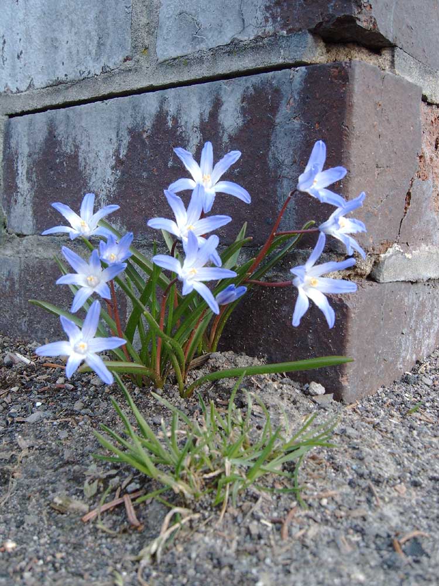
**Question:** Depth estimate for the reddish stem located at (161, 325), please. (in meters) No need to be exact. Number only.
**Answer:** 0.37

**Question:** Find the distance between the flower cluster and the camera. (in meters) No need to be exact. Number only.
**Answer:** 0.34

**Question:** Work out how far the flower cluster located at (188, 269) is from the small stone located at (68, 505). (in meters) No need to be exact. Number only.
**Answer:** 0.10

